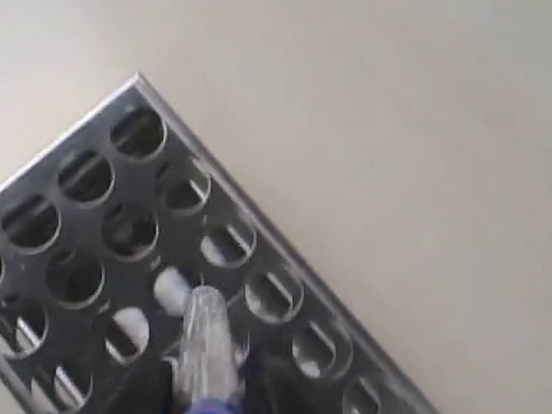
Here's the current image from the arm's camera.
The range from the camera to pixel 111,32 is 14.4in.
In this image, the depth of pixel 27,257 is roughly 9.8in.
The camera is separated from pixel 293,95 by 14.4in.
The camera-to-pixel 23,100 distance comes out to 13.9in.
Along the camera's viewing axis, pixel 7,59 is 14.1in out.
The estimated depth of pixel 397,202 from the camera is 14.0in.
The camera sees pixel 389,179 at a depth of 14.1in.
